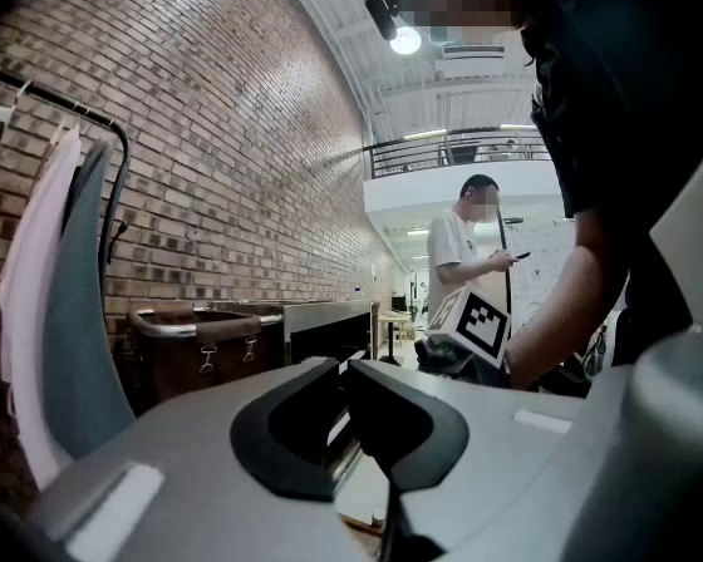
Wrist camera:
direct distance pixel 314,289–the brown bin seen at 197,345: 4.1 feet.
distance camera to pixel 278,255: 3.7 feet.
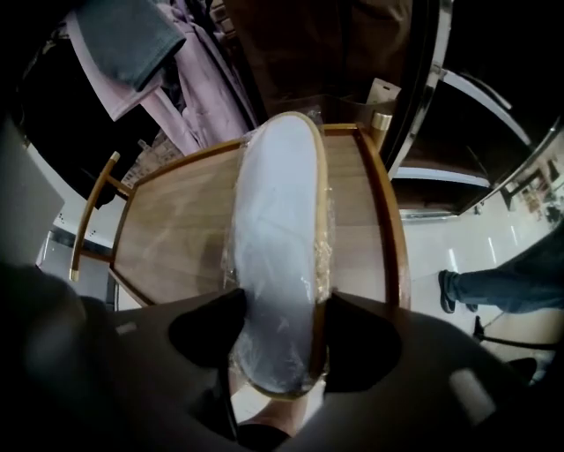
direct distance the slipper seen at 275,239–pixel 372,226: 0.3 feet.
distance camera to pixel 252,297: 0.3 feet.
